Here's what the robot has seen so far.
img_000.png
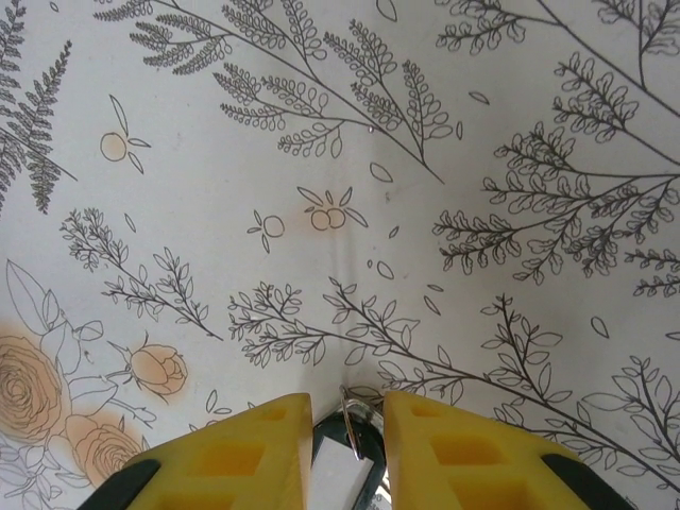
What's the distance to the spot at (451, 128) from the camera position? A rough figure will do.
Looks like 0.09 m.
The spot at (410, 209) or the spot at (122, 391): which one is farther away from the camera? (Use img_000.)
The spot at (122, 391), it's more distant.
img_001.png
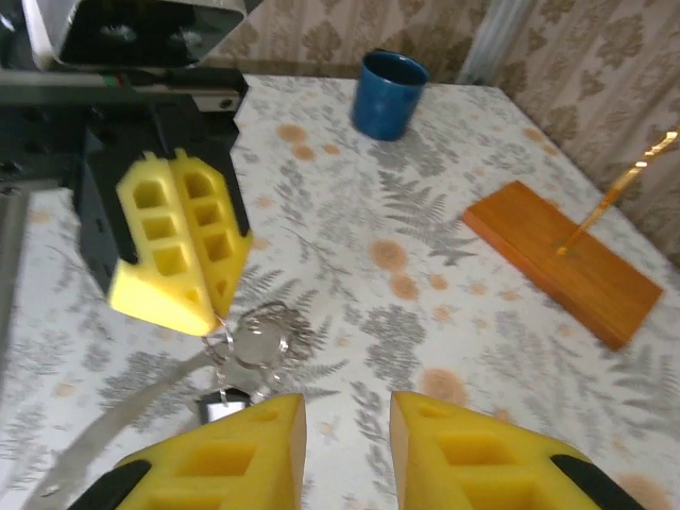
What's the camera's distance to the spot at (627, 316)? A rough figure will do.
Maybe 0.42 m.
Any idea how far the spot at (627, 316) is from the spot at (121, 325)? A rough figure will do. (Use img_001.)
Approximately 0.47 m.
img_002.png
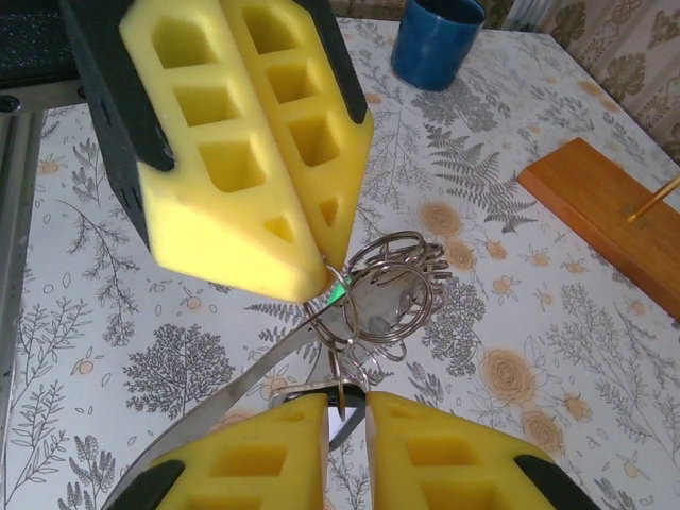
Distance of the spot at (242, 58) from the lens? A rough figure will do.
Somewhere near 0.08 m.
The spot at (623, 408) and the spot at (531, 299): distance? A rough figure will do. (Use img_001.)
Looks like 0.12 m.
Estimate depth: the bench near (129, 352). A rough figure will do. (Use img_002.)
0.25 m from the camera.
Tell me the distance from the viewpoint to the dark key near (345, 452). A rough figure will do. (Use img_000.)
Maybe 0.11 m.
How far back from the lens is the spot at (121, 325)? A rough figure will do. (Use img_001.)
Close to 0.32 m.
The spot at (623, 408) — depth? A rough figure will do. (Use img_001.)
About 0.37 m.
